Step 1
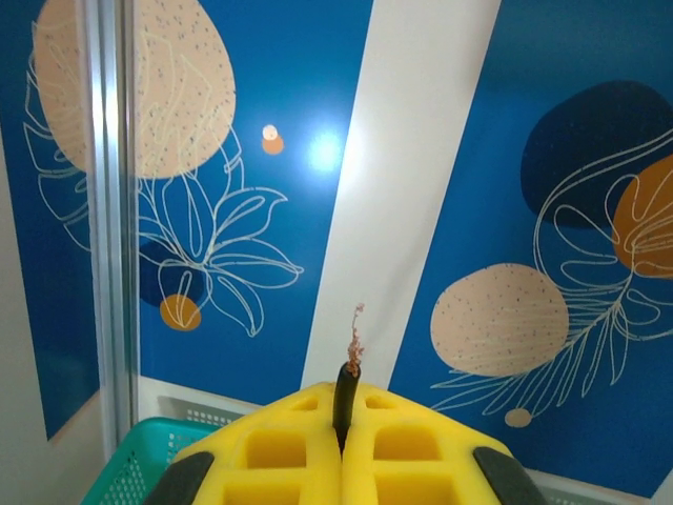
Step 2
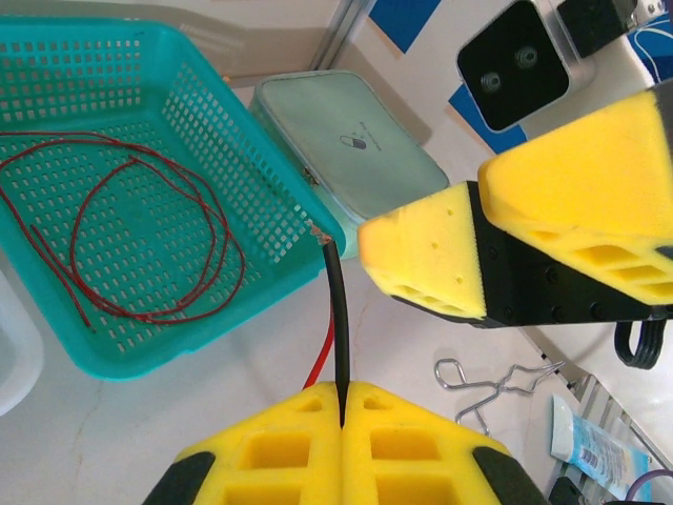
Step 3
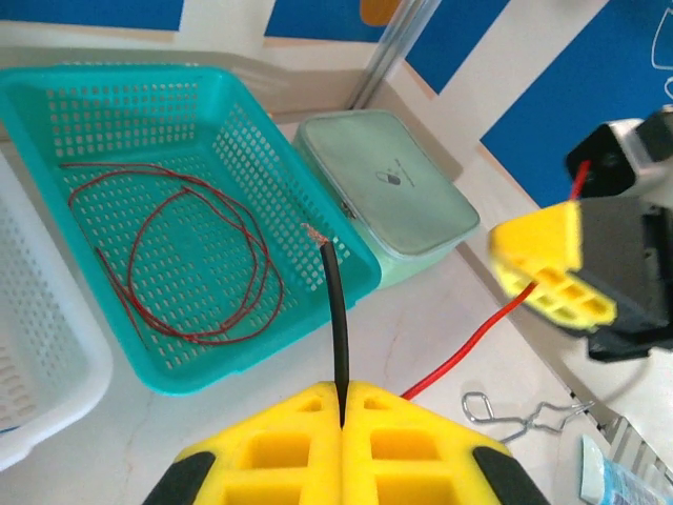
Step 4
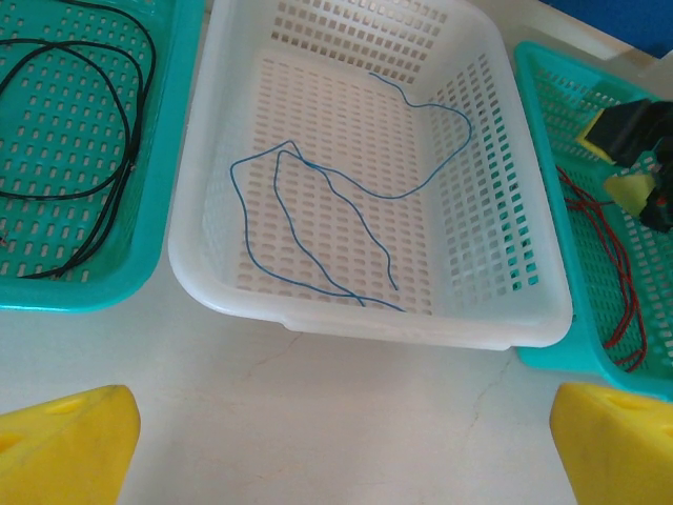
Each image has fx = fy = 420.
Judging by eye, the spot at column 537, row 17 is 44.4 cm from the camera.
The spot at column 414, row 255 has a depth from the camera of 37.9 cm.
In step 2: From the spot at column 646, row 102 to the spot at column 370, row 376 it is 43.1 cm.
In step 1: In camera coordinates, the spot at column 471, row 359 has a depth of 55.5 cm.
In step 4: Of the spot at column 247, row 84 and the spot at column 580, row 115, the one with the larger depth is the spot at column 580, row 115.
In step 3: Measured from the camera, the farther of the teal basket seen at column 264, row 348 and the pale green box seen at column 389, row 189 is the pale green box.
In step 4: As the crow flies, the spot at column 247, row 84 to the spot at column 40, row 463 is 37.3 cm.
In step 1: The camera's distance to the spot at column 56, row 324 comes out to 48.3 cm.
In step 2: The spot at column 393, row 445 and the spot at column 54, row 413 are 35.5 cm apart.
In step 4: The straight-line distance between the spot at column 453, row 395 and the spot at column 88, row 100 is 37.9 cm.
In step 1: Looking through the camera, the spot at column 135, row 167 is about 51.2 cm away.
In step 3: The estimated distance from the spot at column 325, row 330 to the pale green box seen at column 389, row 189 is 21.5 cm.
